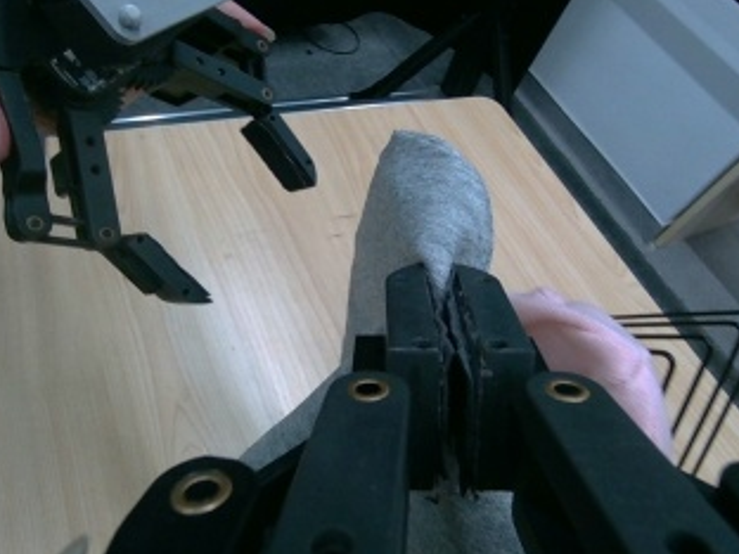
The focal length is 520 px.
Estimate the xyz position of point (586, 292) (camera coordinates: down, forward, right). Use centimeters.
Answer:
(1.6, 51.5, 22.2)

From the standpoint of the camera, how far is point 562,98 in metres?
1.652

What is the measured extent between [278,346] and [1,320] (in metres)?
0.190

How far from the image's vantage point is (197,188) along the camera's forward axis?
474mm

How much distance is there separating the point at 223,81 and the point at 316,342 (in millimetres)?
237

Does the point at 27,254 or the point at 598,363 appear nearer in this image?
the point at 598,363

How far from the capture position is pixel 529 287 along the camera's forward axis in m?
0.500

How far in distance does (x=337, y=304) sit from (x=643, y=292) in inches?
13.10

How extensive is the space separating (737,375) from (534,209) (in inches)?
43.92

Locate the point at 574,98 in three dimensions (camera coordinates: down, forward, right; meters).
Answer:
(-0.573, 1.609, 0.657)

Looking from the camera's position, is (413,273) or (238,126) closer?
(413,273)

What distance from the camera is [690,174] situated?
4.389 feet

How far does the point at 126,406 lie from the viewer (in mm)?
356

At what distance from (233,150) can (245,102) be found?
0.934 ft

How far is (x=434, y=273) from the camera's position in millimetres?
104

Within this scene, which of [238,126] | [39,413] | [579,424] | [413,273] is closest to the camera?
[579,424]

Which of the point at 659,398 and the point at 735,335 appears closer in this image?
the point at 659,398

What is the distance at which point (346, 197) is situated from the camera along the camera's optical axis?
0.511 m

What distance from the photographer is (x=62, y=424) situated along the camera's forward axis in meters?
0.341

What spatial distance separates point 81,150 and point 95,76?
0.027 meters

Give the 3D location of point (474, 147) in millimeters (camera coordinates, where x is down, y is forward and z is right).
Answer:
(-153, 603, 125)

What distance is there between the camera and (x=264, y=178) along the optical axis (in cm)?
50.0

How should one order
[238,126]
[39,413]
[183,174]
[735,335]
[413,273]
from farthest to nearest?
[735,335] > [238,126] > [183,174] > [39,413] > [413,273]
